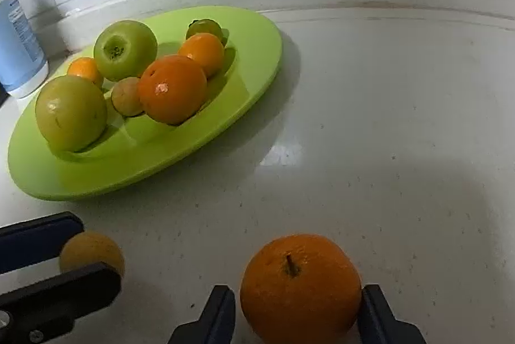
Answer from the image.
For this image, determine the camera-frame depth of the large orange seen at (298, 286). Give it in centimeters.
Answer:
About 10.2 cm.
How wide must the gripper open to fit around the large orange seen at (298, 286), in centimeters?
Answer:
About 3.8 cm.
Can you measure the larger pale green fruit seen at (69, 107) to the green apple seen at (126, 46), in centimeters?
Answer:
My estimate is 6.9 cm.
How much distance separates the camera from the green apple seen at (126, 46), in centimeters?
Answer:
The camera is 21.2 cm from the green apple seen at (126, 46).
